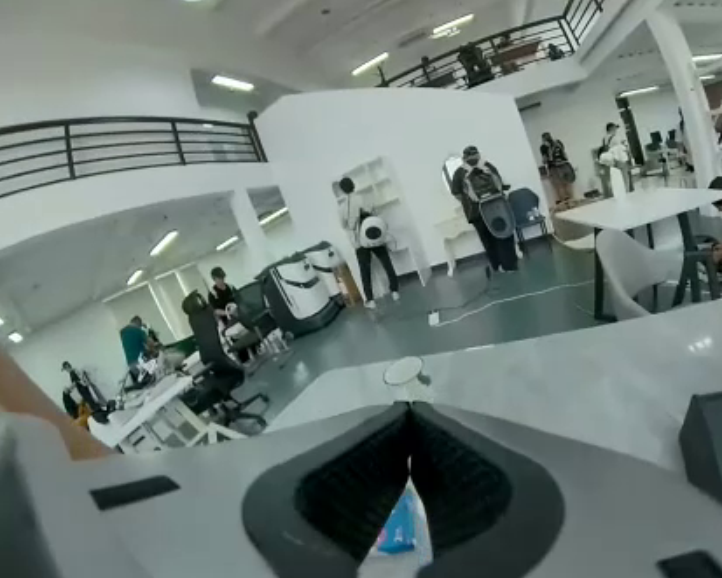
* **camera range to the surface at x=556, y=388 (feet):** 1.1
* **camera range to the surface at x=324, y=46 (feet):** 17.9
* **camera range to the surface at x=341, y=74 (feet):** 22.7
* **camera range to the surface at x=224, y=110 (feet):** 18.1
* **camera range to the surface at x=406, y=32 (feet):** 17.6
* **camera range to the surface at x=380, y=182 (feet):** 12.1
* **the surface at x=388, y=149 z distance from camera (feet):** 11.5
